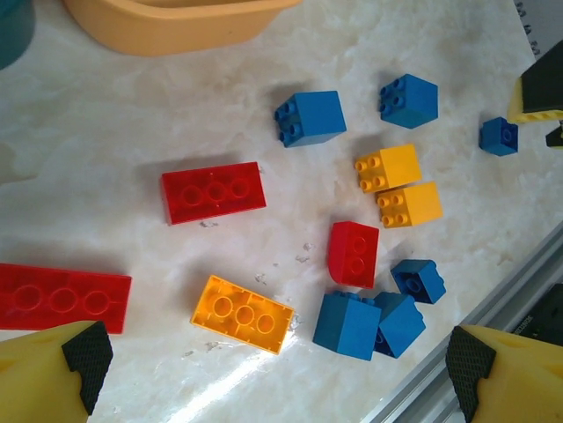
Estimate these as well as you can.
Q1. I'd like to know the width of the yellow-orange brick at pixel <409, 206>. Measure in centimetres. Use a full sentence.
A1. The yellow-orange brick at pixel <409, 206> is approximately 3.0cm in width.

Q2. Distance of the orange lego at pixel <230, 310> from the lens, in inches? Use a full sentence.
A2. Looking through the camera, the orange lego at pixel <230, 310> is about 8.6in away.

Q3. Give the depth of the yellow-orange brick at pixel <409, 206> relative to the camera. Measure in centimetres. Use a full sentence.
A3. The yellow-orange brick at pixel <409, 206> lies at roughly 27.8cm from the camera.

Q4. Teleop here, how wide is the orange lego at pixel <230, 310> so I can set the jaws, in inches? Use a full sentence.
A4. The real-world width of the orange lego at pixel <230, 310> is close to 1.2in.

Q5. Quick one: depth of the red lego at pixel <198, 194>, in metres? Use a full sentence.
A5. From where the picture was taken, the red lego at pixel <198, 194> is about 0.219m away.

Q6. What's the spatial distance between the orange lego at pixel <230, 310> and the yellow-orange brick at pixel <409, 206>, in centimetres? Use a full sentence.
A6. In the real scene, the orange lego at pixel <230, 310> and the yellow-orange brick at pixel <409, 206> are separated by 16.4cm, point to point.

